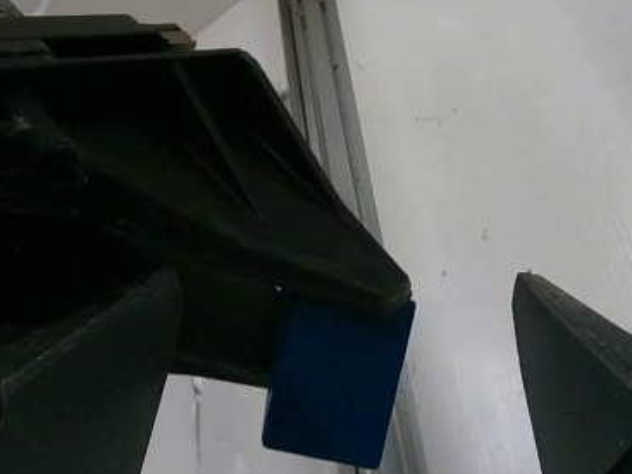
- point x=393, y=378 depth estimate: 0.161 m
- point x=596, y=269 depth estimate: 0.407 m
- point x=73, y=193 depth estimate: 0.141 m
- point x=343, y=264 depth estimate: 0.153 m
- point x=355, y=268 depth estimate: 0.153 m
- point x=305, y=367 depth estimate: 0.163 m
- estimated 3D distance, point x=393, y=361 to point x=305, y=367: 0.021 m
